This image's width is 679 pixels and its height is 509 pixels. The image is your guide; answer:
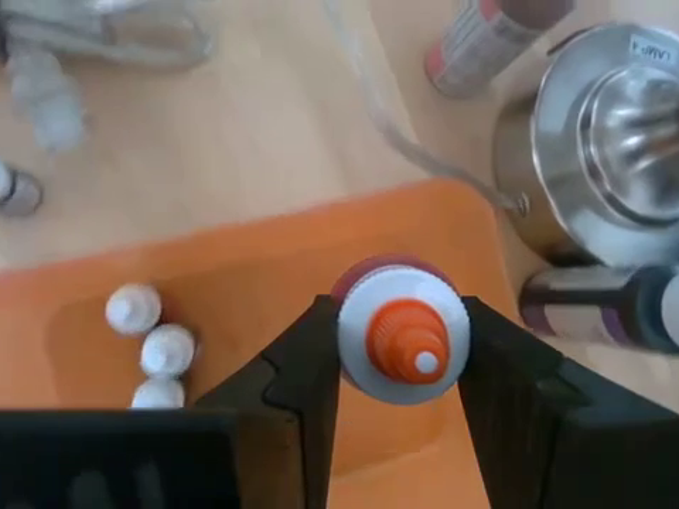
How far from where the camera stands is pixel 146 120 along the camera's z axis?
209mm

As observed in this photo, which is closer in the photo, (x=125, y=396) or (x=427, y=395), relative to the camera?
(x=427, y=395)

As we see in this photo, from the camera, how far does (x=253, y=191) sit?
0.22 meters

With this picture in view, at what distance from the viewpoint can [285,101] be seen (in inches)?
8.71

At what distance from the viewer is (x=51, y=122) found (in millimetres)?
174

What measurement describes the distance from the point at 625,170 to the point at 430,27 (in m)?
0.12

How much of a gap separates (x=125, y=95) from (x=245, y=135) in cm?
5.5

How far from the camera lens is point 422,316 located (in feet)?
0.28

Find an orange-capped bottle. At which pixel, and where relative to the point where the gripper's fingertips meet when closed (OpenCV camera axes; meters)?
(401, 330), offset (-0.002, -0.005, -0.024)

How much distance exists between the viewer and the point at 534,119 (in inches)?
8.31

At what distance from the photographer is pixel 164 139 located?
0.21m

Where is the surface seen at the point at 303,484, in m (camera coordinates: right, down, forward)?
(-0.005, 0.035, 0.070)

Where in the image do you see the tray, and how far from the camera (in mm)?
[253, 296], 214 mm

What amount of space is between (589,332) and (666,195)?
7.7cm

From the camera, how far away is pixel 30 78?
0.18 meters

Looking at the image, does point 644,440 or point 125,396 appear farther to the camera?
point 125,396

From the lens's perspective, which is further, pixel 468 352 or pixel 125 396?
pixel 125 396

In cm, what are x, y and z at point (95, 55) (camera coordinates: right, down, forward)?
(-10.8, -8.8, 20.4)
